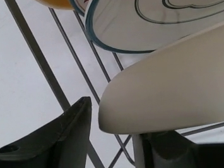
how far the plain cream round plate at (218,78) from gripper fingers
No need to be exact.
Around 8 cm.
